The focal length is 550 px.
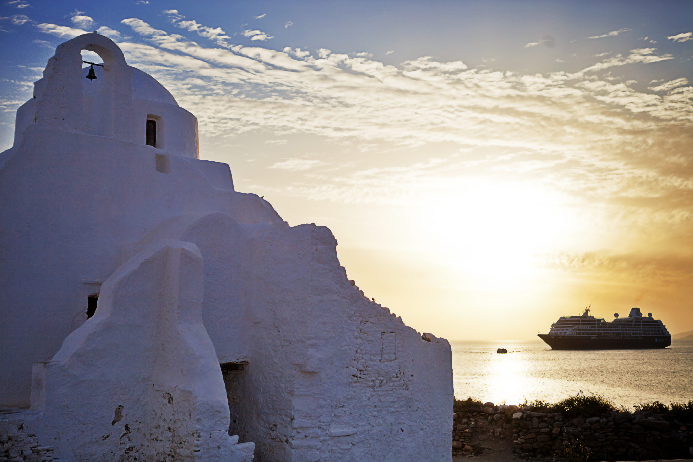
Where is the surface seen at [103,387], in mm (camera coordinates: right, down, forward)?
(-3779, 2428, 8625)

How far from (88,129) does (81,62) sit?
1.62 m

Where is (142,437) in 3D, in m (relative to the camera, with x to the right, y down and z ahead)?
(-3.31, 3.34, 8.98)

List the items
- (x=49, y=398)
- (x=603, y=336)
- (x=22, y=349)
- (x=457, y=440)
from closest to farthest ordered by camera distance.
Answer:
(x=49, y=398) < (x=22, y=349) < (x=457, y=440) < (x=603, y=336)

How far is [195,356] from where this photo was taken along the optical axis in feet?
29.2

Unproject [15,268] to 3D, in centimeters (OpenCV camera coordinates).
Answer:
(-582, 67, 974)

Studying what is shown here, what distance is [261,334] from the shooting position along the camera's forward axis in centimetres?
1070

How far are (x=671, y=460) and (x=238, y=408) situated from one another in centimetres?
1185

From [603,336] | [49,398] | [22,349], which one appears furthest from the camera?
[603,336]

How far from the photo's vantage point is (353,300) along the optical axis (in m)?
10.8

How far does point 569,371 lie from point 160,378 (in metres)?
66.3

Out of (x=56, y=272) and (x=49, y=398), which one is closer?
(x=49, y=398)

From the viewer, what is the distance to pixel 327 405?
1019 centimetres

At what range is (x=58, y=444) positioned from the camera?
806 cm

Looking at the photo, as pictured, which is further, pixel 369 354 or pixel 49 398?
pixel 369 354

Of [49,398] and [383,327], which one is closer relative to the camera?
[49,398]

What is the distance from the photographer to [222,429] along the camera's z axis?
8.70m

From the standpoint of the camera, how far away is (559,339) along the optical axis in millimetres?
79188

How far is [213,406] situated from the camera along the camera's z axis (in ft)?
28.3

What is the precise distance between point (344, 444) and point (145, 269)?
189 inches

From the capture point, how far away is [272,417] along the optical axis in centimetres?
1021

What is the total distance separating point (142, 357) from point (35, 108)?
5.25 meters

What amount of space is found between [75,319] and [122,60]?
556 centimetres
